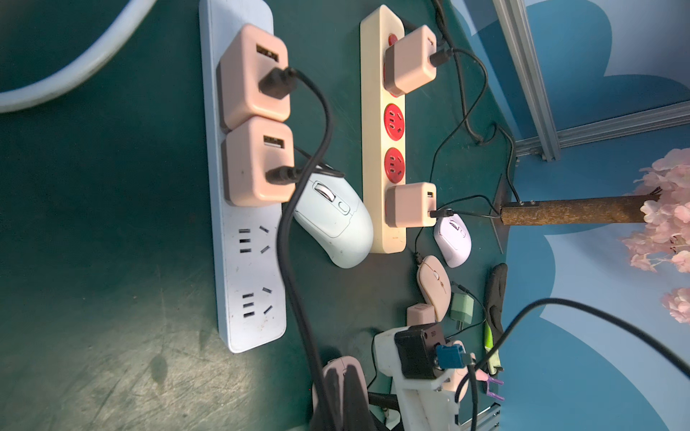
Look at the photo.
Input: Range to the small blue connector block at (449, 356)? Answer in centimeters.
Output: 20 cm
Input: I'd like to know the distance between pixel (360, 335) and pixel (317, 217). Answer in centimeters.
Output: 15 cm
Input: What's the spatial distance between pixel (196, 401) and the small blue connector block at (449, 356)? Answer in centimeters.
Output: 20 cm
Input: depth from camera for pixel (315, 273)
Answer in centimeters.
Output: 24 cm
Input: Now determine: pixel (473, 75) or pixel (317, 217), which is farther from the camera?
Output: pixel (473, 75)
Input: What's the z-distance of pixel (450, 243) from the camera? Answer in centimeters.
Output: 38 cm
